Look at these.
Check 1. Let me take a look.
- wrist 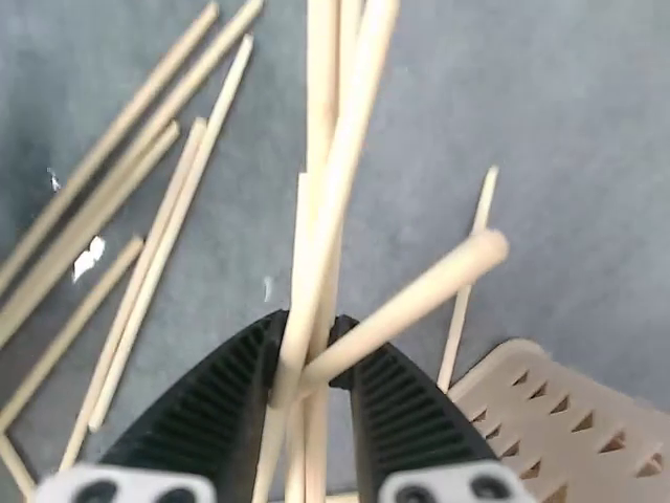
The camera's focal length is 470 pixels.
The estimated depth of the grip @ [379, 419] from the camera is 95 millimetres.
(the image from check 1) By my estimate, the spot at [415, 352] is 238 millimetres from the camera.
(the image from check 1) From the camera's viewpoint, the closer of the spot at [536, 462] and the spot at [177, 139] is the spot at [536, 462].
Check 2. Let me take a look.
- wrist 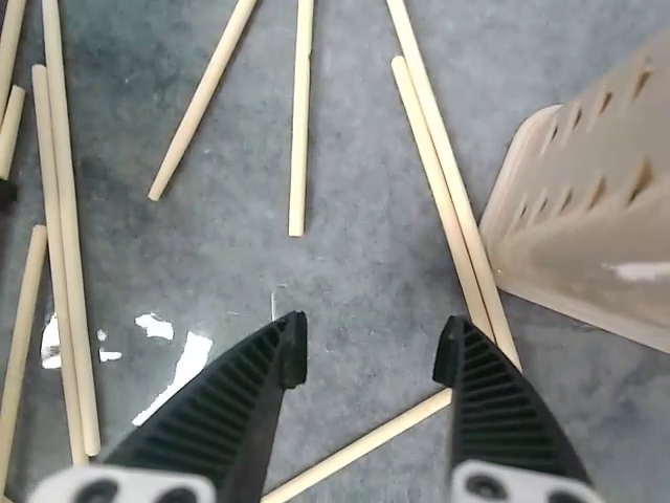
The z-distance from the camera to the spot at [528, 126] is 170 millimetres.
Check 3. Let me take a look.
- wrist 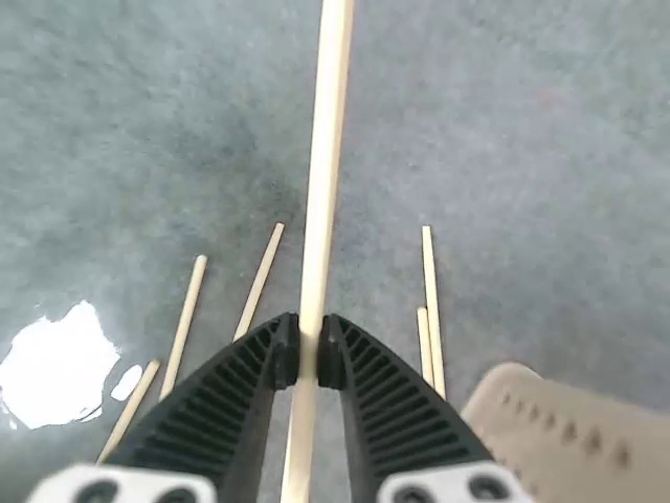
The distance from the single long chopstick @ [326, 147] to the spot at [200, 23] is 215 millimetres.
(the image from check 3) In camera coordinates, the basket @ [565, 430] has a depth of 198 millimetres.
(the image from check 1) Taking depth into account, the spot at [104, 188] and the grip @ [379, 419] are 179 millimetres apart.
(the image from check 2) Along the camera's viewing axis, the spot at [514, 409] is 94 millimetres out.
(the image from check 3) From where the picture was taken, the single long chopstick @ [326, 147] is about 119 millimetres away.
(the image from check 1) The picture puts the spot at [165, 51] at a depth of 213 millimetres.
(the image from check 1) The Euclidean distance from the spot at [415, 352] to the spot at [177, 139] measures 153 millimetres.
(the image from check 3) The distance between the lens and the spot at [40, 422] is 260 millimetres.
